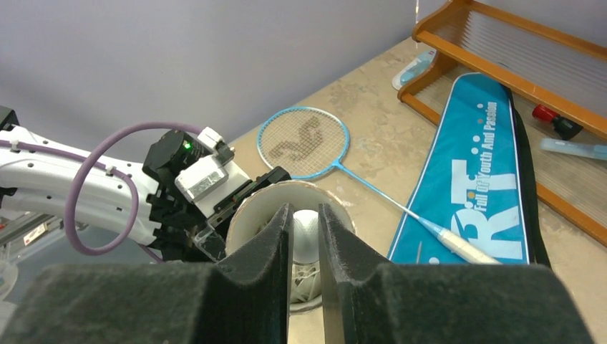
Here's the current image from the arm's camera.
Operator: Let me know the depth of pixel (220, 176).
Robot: Roughly 28.0 centimeters.
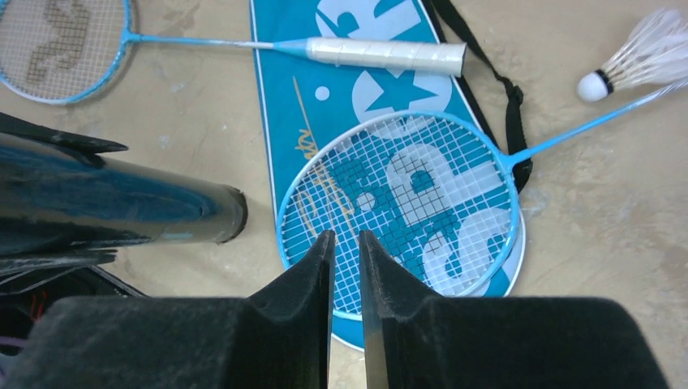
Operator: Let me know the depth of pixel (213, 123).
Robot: Roughly 42.3 centimeters.
